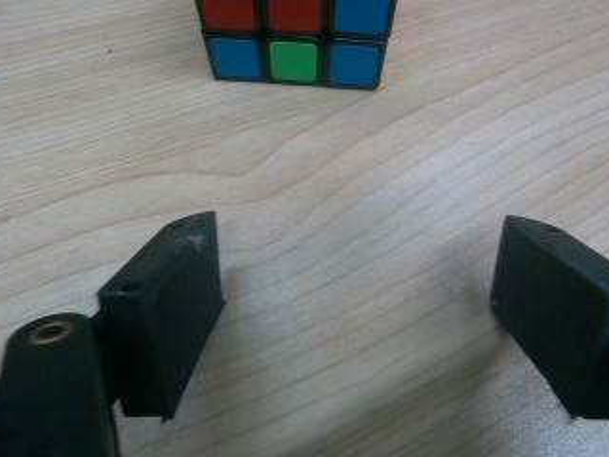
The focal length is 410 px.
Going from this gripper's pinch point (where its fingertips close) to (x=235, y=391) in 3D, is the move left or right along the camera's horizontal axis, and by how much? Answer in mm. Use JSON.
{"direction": "left", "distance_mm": 30}

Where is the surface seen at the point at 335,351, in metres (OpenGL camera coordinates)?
(0.008, -0.029, -0.098)

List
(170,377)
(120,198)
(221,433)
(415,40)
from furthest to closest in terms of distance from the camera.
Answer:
1. (415,40)
2. (120,198)
3. (221,433)
4. (170,377)

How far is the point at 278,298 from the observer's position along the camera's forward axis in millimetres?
105

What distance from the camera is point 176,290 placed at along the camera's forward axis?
0.071 meters

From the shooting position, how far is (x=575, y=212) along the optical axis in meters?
0.114

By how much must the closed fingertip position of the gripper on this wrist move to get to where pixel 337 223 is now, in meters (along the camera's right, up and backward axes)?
(-0.005, 0.009, -0.001)

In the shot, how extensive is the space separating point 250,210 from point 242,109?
38mm

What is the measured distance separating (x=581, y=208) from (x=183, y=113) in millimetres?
124

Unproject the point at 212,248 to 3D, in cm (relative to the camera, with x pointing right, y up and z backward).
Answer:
(-1.9, -0.4, -8.7)

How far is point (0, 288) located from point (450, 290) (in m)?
0.115

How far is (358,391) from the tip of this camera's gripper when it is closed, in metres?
0.035

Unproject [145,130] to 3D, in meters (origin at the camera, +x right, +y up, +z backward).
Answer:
(-0.050, 0.031, -0.132)

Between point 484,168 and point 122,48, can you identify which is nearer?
point 484,168

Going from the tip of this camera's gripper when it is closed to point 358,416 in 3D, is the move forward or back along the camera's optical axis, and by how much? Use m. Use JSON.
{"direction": "back", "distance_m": 0.022}

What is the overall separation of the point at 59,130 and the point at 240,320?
0.087 meters

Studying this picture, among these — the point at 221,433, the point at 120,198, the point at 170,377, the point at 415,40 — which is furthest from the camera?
the point at 415,40

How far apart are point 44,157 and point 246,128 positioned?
61 mm

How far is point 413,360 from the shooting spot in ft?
0.317

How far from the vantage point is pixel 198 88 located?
0.140 meters

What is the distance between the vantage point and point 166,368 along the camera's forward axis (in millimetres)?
68

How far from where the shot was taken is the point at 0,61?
5.82 inches

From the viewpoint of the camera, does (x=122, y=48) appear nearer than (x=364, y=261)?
No

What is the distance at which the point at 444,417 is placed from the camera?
91mm

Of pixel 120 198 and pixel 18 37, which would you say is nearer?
pixel 120 198

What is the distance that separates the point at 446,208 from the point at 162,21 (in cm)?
12.5

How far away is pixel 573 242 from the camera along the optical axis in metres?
0.075
